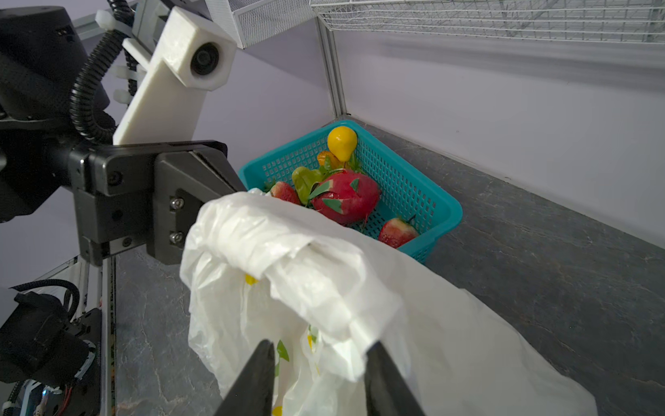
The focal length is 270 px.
Question: Now determine: the point at 68,347 or the bunched roll at 304,260, which is farther from the camera? Tell me briefly.
Answer: The point at 68,347 is further.

Question: Find the distance between the point at 68,347 and the point at 324,282. In meters, please. Tell me briefly.
Answer: Approximately 0.527 m.

Question: Can you see whether the teal basket at 421,200 or the point at 22,253 is farther from the camera? Tell me briefly.
Answer: The more distant is the point at 22,253.

Question: What's the distance to the point at 405,57 from the camera position (meters)? Tell me briefly.
Answer: Roughly 0.600 m from the viewpoint.

